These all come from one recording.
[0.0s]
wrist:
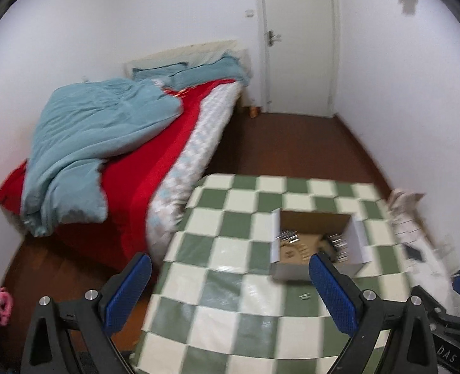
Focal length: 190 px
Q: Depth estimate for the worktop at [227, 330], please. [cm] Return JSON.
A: {"estimate_cm": 25.8}
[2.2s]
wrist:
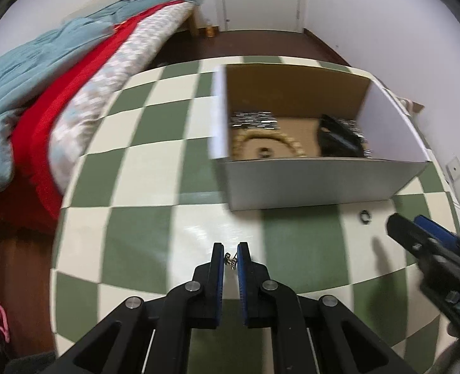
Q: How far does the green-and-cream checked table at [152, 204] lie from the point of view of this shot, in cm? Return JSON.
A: {"estimate_cm": 17.0}
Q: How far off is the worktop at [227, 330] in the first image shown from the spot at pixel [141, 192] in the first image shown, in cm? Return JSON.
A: {"estimate_cm": 38.2}
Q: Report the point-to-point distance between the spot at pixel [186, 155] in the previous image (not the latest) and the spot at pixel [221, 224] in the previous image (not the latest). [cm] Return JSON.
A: {"estimate_cm": 32.8}
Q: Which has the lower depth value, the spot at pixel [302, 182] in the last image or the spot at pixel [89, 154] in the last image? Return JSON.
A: {"estimate": "spot at pixel [302, 182] in the last image"}
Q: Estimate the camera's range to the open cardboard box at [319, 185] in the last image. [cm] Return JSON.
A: {"estimate_cm": 12.6}
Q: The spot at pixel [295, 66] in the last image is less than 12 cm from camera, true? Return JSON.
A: {"estimate": false}
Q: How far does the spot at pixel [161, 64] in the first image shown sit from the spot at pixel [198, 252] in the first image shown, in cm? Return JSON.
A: {"estimate_cm": 234.1}
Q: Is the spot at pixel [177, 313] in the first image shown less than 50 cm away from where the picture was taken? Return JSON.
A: {"estimate": true}
